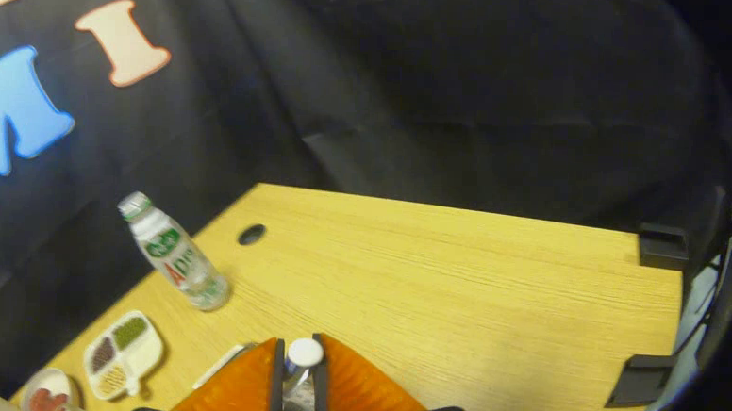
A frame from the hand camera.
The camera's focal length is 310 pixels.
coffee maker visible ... N
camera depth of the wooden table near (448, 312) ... 271 mm
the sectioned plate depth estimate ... 264 mm
